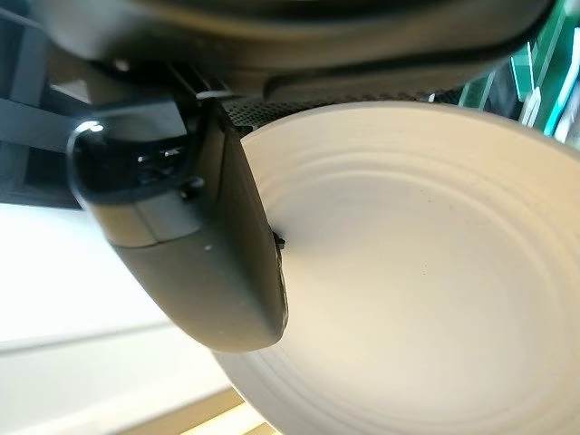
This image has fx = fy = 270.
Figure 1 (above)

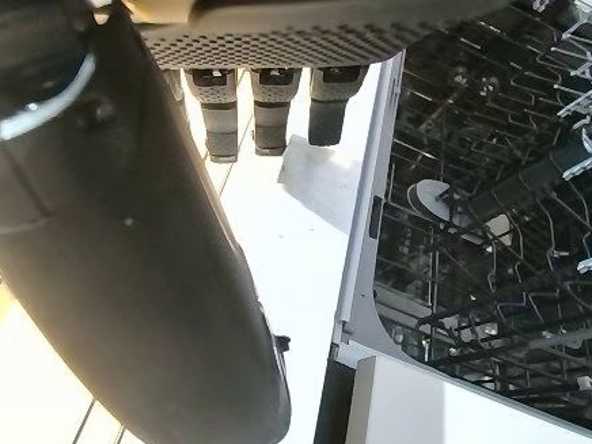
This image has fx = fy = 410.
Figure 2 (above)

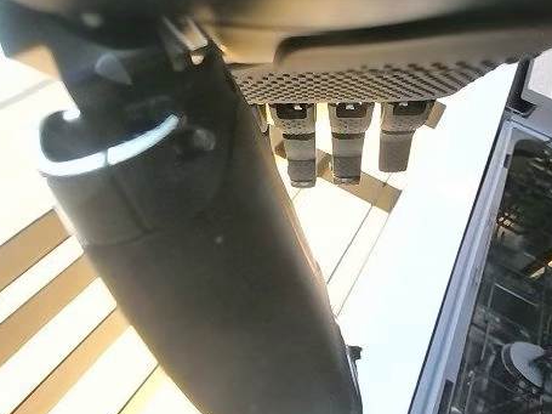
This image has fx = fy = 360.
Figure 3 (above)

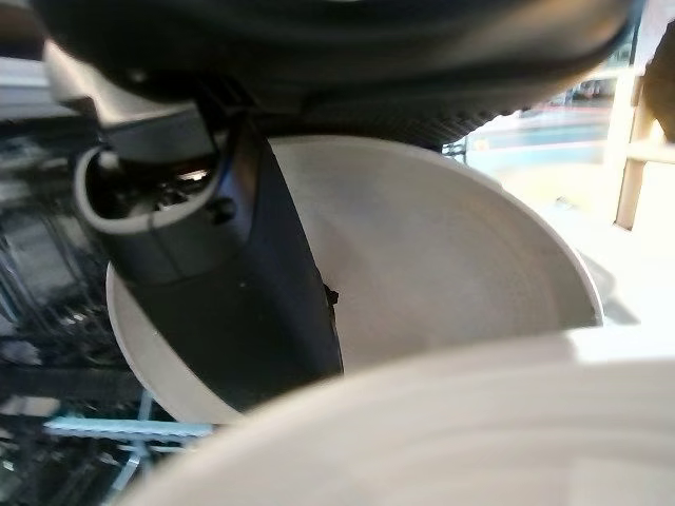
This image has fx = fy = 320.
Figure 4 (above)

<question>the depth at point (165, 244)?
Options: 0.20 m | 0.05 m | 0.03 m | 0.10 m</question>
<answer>0.05 m</answer>
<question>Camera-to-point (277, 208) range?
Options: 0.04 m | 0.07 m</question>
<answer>0.07 m</answer>
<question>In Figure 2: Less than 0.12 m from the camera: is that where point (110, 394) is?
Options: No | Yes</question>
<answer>Yes</answer>
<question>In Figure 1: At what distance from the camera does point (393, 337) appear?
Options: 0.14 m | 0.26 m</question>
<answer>0.14 m</answer>
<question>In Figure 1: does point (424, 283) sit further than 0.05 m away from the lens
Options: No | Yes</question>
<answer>Yes</answer>
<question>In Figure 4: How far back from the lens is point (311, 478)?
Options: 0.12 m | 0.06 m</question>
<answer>0.06 m</answer>
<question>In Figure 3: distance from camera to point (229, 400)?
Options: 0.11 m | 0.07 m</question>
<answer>0.07 m</answer>
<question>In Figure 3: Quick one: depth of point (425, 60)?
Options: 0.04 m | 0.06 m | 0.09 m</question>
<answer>0.06 m</answer>
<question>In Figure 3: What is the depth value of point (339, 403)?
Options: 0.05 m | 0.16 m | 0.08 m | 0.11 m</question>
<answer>0.08 m</answer>
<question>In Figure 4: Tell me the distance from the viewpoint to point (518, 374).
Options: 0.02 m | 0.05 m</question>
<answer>0.05 m</answer>
